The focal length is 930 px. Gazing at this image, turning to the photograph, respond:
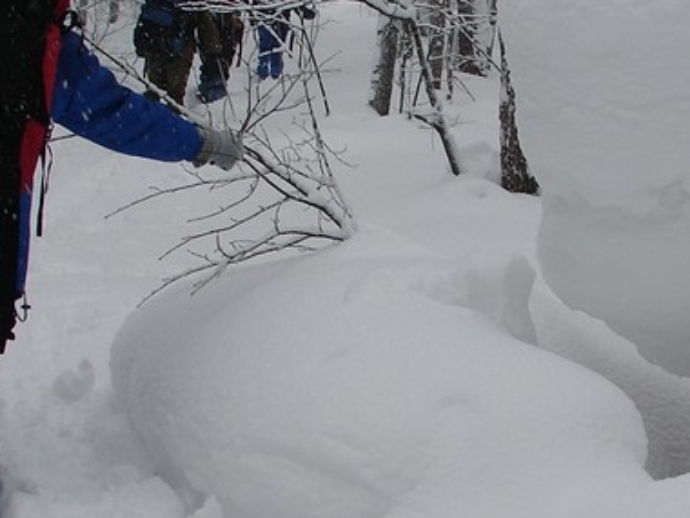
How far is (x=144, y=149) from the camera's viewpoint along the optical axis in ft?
10.1

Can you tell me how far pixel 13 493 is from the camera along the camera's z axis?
3064 mm

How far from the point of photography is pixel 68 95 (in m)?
2.93

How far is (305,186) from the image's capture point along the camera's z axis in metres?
4.16

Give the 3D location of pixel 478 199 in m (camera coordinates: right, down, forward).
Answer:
(1.03, -0.46, 7.01)

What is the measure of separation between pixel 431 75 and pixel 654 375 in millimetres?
3630

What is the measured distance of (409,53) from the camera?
42.4 feet

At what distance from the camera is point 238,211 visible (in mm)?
7841

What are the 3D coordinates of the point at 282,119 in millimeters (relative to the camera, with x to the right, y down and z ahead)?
(-821, -1896, 12547)

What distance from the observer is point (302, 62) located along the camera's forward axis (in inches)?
176

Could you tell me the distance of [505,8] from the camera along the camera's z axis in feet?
8.98

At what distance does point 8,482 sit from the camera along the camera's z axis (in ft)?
10.4

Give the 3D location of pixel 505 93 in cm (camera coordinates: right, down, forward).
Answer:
(129, -132, 730)
